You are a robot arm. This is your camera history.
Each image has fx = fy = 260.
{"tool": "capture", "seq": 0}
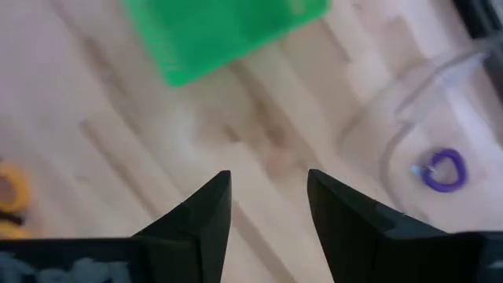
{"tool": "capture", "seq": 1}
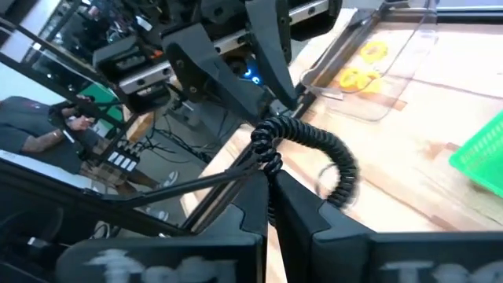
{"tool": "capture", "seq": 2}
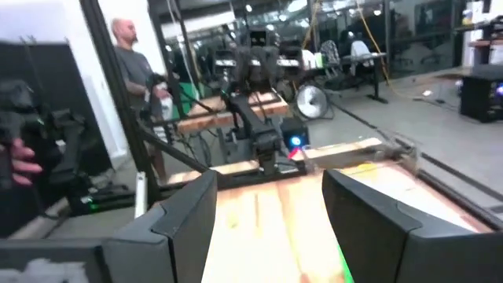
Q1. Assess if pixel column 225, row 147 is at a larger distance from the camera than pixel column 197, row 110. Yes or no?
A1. yes

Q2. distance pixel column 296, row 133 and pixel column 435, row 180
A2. The distance is about 178.8 centimeters.

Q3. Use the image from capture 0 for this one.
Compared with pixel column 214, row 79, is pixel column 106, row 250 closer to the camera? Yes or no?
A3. yes

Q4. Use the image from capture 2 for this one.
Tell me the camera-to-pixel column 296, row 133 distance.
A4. Looks like 238.0 centimeters.

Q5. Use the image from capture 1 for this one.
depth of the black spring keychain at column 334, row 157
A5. The depth is 12.0 centimeters.

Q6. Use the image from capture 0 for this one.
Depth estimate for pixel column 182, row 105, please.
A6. Estimated at 27.0 centimeters.

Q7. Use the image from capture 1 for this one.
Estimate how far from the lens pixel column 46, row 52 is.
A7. It's about 333.7 centimeters away.

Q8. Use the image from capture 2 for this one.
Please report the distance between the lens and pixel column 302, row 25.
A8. Its depth is about 469.2 centimeters.

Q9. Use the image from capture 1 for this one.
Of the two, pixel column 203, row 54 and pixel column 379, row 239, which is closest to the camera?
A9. Pixel column 379, row 239 is in front.

